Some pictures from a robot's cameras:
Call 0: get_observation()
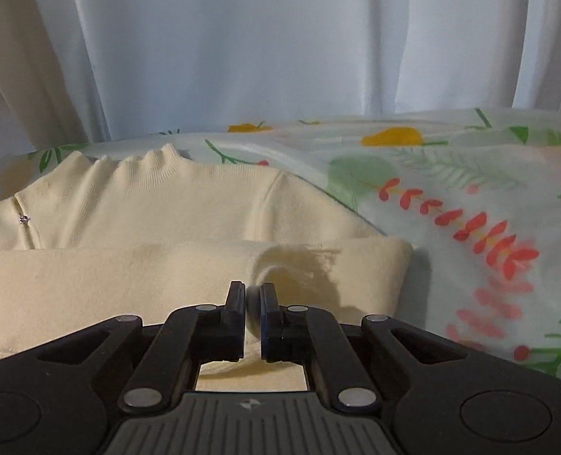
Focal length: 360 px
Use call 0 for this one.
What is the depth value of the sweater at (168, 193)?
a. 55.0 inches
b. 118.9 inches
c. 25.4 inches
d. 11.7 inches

d

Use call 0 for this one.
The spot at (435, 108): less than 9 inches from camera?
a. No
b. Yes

a

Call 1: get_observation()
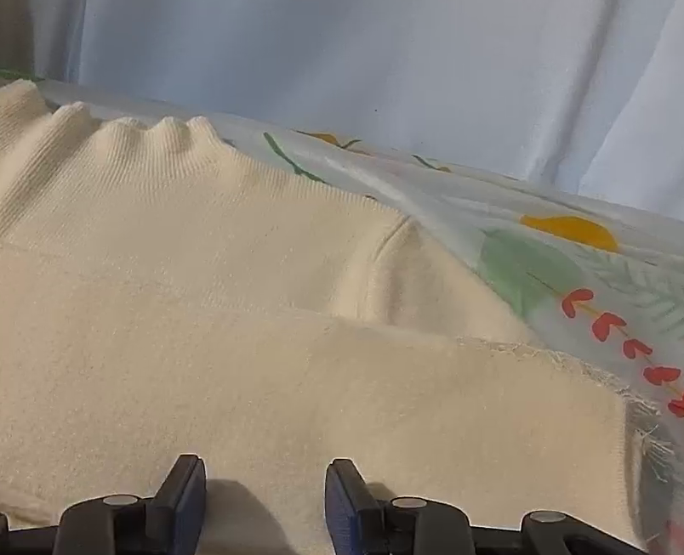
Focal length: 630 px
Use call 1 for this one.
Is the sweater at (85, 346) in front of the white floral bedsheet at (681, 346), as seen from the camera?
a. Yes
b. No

a

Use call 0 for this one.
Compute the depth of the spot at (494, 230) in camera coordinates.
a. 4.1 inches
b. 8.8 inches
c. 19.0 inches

b

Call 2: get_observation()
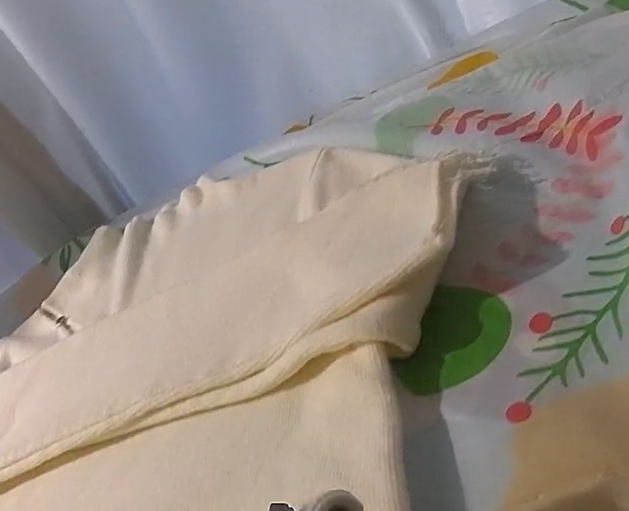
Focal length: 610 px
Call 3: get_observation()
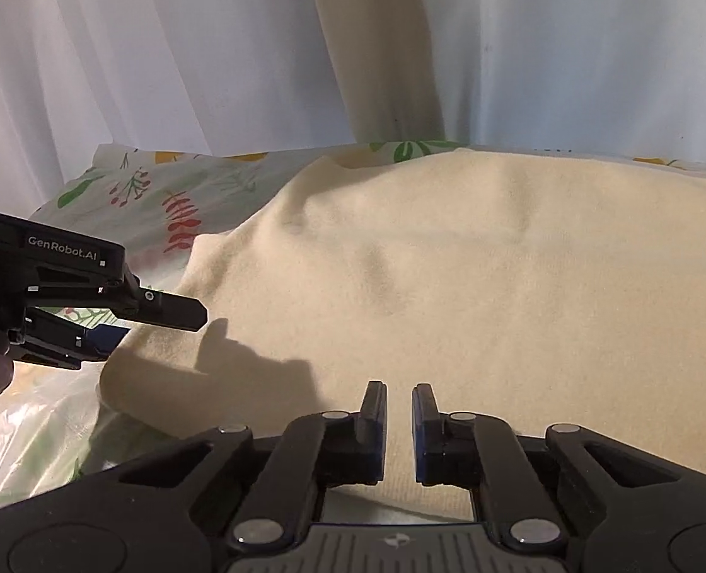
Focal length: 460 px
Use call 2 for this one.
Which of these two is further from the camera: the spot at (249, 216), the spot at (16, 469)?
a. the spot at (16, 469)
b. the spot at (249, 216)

b

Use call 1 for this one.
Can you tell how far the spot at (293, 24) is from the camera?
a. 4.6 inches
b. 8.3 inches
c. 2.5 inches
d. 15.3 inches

d

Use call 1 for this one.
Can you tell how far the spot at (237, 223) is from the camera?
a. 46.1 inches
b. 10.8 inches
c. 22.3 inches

b

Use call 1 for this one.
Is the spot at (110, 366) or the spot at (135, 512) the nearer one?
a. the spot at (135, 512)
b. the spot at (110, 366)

a

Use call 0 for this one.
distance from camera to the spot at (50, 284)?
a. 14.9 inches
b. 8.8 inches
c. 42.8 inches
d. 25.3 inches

b

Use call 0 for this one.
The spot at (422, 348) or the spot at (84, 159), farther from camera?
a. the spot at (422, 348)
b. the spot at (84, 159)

b

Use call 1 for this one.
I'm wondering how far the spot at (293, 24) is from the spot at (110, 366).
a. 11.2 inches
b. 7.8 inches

a

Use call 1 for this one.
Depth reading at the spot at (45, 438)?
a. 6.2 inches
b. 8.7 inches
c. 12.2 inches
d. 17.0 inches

a

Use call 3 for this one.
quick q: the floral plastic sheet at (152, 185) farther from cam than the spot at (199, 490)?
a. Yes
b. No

a

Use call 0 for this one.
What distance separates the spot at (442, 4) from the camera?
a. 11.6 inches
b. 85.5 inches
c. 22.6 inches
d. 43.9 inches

a

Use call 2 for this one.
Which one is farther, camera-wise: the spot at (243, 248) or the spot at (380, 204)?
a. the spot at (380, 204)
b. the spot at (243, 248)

b

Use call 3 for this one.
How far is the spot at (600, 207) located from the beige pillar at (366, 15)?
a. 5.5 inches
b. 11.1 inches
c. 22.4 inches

b

